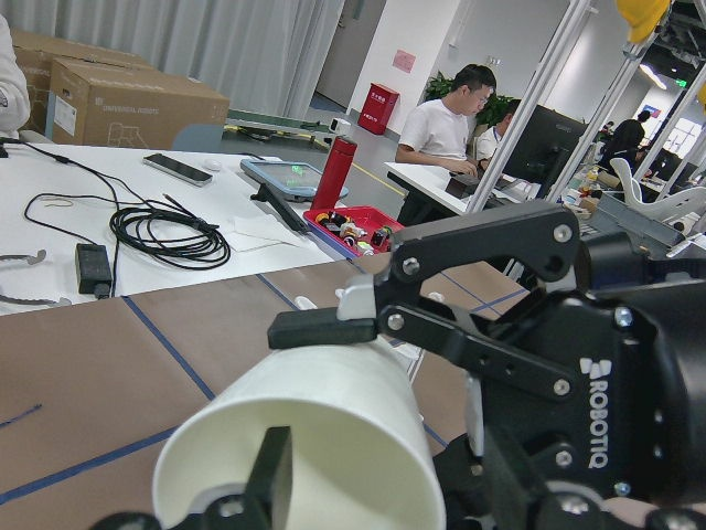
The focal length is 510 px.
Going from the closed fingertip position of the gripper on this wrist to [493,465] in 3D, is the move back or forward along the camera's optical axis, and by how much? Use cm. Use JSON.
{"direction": "back", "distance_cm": 1.8}

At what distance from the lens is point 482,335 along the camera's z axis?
0.567ft

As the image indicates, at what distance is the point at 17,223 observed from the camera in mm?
891

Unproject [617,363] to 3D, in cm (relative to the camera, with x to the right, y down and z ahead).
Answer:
(8.6, 3.2, 16.8)

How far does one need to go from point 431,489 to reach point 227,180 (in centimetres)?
134.6

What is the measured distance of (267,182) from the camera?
1418 millimetres

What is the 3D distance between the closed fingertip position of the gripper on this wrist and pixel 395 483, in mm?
16

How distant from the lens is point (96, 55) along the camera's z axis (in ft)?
9.911

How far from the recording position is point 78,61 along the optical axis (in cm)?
279.4

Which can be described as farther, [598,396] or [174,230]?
[174,230]

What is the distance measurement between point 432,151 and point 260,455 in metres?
2.699

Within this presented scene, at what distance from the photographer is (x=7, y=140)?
44.52 inches

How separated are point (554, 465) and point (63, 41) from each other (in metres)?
3.670

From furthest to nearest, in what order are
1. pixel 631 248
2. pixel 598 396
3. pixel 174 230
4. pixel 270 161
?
1. pixel 270 161
2. pixel 174 230
3. pixel 631 248
4. pixel 598 396

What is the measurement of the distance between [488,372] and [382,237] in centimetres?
121.7

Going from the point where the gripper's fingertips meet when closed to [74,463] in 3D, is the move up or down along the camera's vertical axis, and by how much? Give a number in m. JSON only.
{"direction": "down", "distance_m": 0.127}

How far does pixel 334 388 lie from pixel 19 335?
0.587 meters

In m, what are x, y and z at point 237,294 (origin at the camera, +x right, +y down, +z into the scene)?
(-0.189, 0.043, 0.820)

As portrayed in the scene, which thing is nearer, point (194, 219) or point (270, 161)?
point (194, 219)

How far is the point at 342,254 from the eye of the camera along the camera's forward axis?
48.49 inches

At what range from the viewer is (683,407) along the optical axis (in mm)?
149

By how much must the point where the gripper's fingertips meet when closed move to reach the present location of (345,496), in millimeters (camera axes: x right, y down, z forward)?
(-16, 23, 19)

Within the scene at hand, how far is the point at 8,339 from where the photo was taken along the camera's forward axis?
1.883 feet

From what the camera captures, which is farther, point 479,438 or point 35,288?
point 35,288

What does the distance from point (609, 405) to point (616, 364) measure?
14 millimetres

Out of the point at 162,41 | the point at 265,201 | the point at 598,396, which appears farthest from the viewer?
the point at 162,41

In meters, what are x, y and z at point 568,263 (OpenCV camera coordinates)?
(0.070, -0.001, 0.168)
